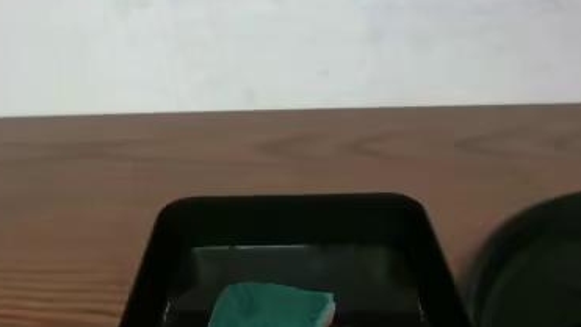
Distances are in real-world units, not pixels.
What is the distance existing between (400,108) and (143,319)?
1.364 ft

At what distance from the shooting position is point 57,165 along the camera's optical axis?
0.510 metres

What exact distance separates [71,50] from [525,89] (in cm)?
52.9

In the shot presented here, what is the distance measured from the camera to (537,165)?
490 millimetres

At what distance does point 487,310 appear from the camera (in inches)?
12.59

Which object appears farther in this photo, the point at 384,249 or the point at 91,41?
the point at 91,41

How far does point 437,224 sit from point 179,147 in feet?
0.907

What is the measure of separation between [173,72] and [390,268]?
1.201 ft

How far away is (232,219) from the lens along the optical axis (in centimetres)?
37.1

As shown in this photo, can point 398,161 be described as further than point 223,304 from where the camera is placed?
Yes

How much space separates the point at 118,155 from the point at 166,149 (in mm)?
51

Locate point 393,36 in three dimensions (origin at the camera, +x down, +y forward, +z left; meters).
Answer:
(-0.139, 0.579, -0.113)

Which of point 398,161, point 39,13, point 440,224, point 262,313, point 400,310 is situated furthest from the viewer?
point 39,13

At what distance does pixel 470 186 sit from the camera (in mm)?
459

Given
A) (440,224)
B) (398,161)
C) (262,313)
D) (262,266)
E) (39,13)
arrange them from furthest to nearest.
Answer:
(39,13) → (398,161) → (440,224) → (262,266) → (262,313)

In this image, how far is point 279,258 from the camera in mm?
370

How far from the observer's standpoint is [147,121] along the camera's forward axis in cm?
59.9

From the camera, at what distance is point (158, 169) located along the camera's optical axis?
499mm

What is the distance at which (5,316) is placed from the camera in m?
0.323

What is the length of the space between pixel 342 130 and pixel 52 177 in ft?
0.999

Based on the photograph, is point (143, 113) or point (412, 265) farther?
point (143, 113)

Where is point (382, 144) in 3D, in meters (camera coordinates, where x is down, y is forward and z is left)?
(-0.018, 0.532, -0.093)

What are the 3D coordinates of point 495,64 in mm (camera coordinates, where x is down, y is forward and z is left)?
(-110, 594, -229)
